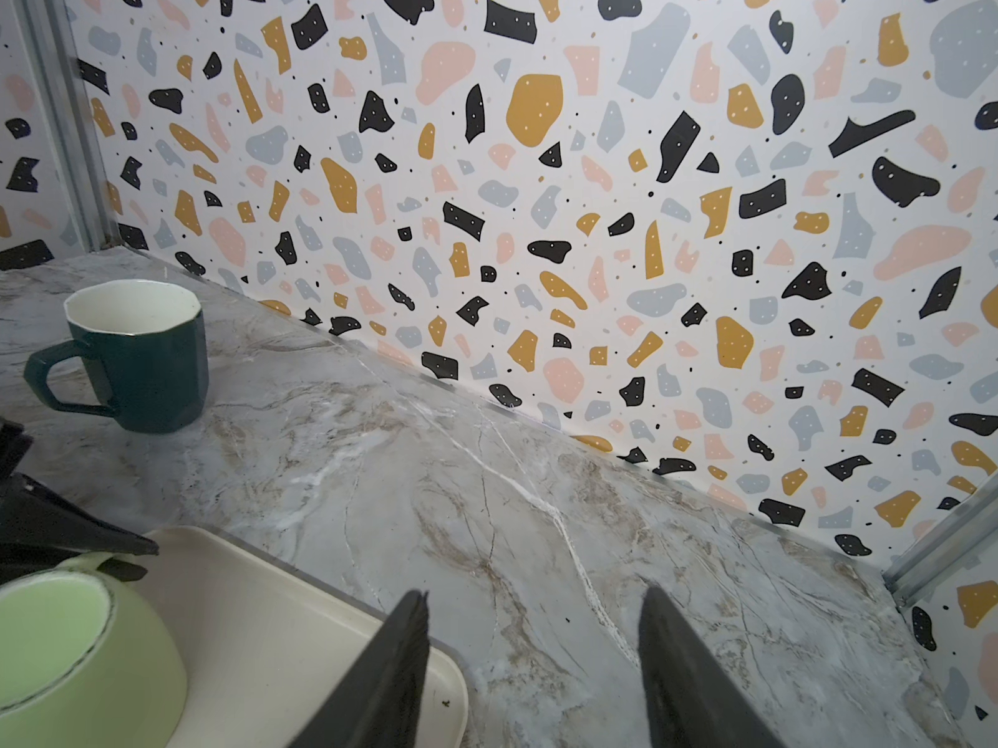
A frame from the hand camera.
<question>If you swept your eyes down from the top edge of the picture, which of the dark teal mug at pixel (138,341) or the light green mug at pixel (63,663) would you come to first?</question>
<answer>the dark teal mug</answer>
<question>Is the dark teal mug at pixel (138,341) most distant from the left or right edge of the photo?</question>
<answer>right</answer>
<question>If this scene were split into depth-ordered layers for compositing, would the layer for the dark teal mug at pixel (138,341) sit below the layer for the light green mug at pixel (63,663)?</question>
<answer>yes</answer>
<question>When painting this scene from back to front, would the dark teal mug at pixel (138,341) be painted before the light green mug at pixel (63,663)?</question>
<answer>yes</answer>
